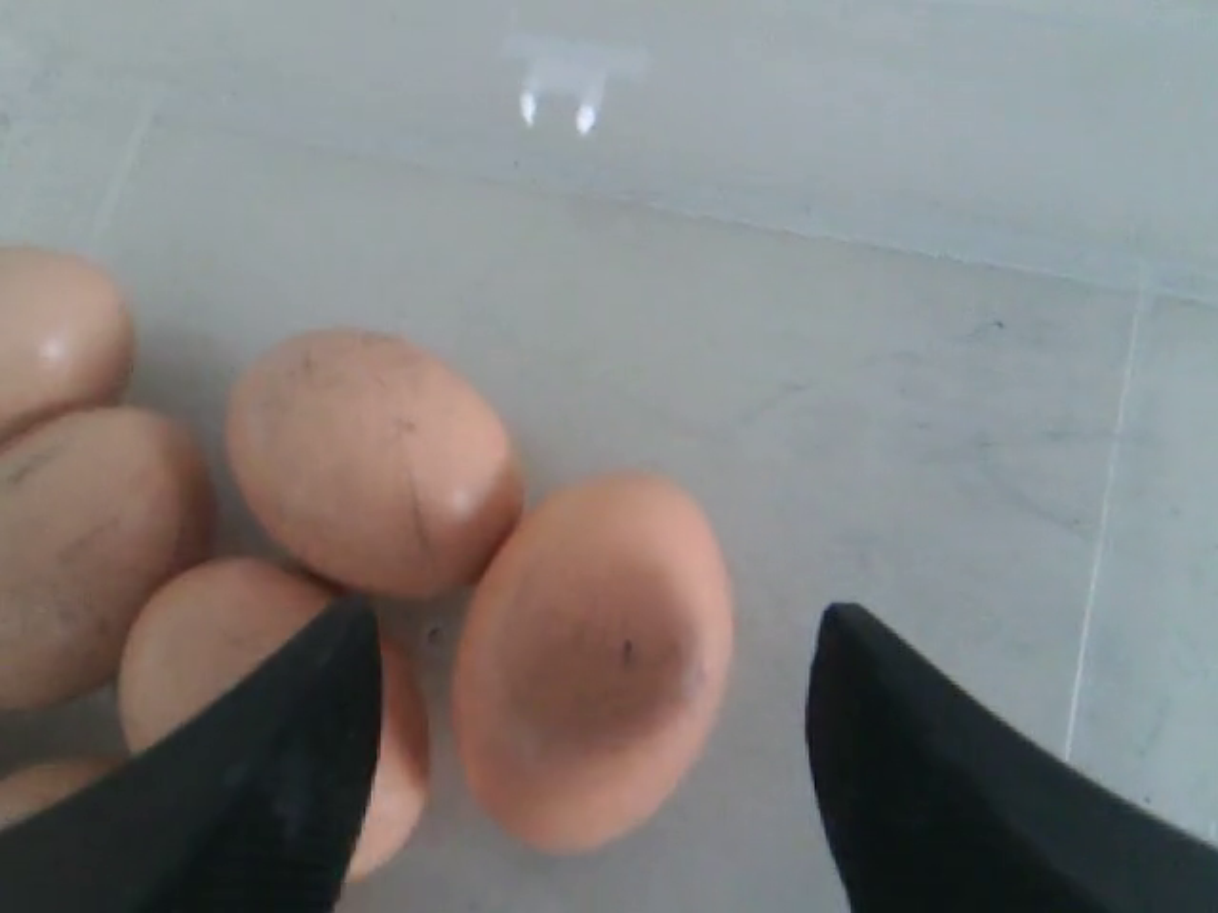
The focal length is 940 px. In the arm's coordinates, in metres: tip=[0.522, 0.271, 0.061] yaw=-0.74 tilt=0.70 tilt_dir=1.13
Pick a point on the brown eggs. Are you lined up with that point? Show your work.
Brown eggs: pixel (594, 657)
Going straight down, the gripper lands at: (619, 670)
Gap right in the picture ≈ -0.004 m
Gap up in the picture ≈ 0.002 m
Picture right, in the arm's axes = (cos(yaw), sin(yaw)) = (cos(-0.74), sin(-0.74)) = (0.738, -0.674)
Picture up, in the arm's axes = (-sin(yaw), cos(yaw)) = (0.674, 0.738)
Move = gap right * picture right + gap up * picture up = -0.004 * (0.738, -0.674) + 0.002 * (0.674, 0.738) = (-0.002, 0.004) m
Goal = tip + move = (0.522, 0.271) + (-0.002, 0.004) = (0.520, 0.275) m
Distance to move = sqrt((-0.002)^2 + 0.004^2) = 0.004 m
Lined up (within 0.02 m)? 0.004 < 0.02, so yes
